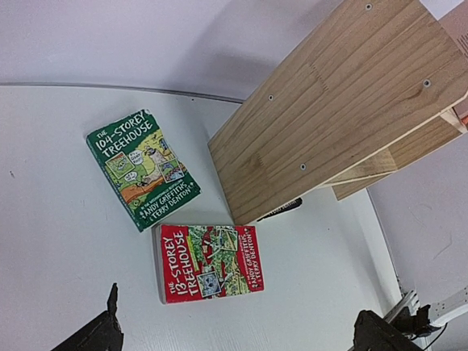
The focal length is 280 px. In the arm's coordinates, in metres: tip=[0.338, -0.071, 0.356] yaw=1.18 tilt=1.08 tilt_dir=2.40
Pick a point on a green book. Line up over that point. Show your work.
Green book: at (149, 181)
Spot straight below the gripper: (111, 324)
Offset right in the picture ≈ 0.021 m
Offset up in the picture ≈ 0.243 m
Picture right, in the arm's axes = (cos(yaw), sin(yaw)) = (cos(1.18), sin(1.18)) = (0.381, 0.925)
Picture up, in the arm's axes = (-sin(yaw), cos(yaw)) = (-0.925, 0.381)
Move = offset right × picture right + offset up × picture up = 0.021 × (0.381, 0.925) + 0.243 × (-0.925, 0.381) = (-0.217, 0.112) m
Target = tip + move = (0.338, -0.071) + (-0.217, 0.112) = (0.121, 0.041) m
Length of the move = √((-0.217)² + 0.112²) = 0.244 m
Lined up before the move (within 0.02 m)? 0.244 ≥ 0.02, so no
